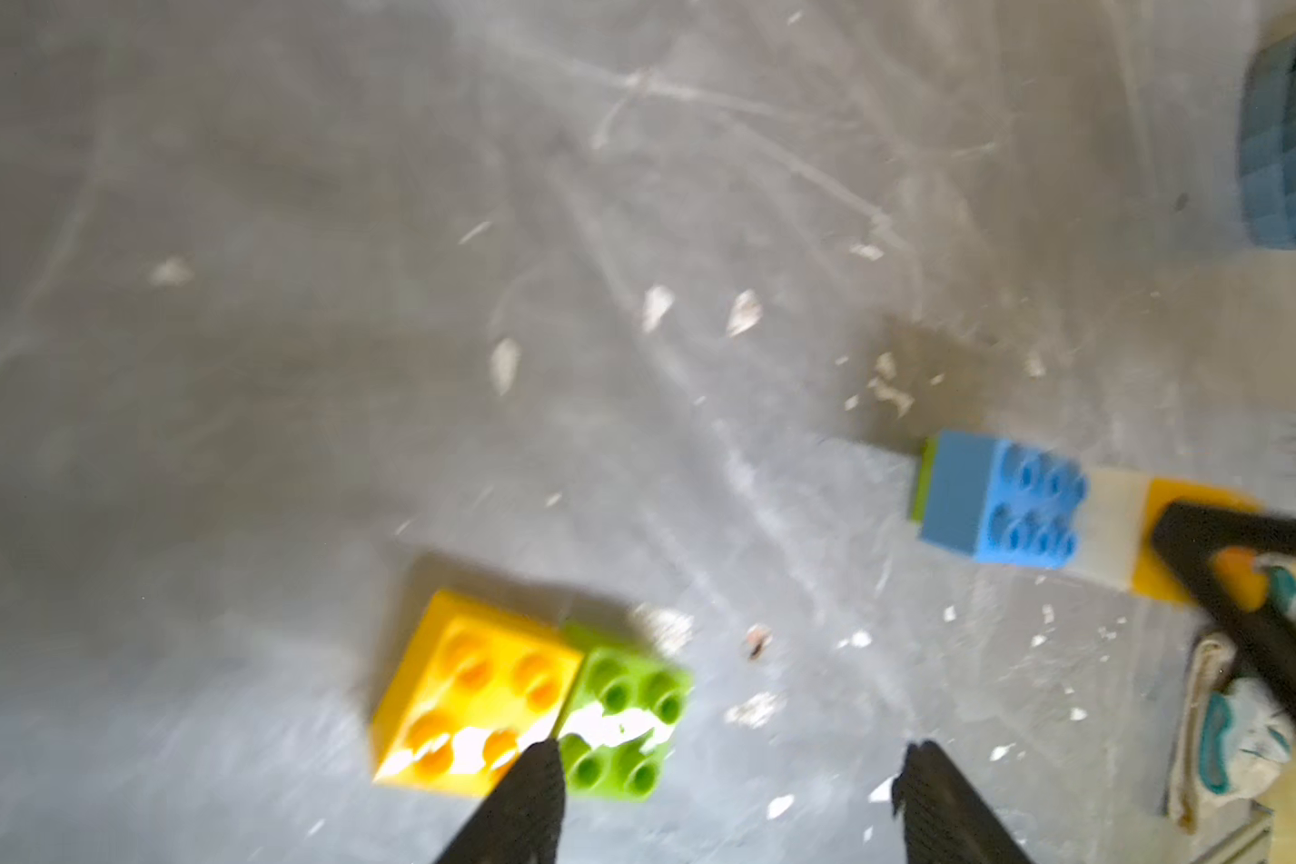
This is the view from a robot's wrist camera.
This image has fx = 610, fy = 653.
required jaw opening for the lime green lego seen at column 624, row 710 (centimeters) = 3.0
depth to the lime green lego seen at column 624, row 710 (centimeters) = 14.4
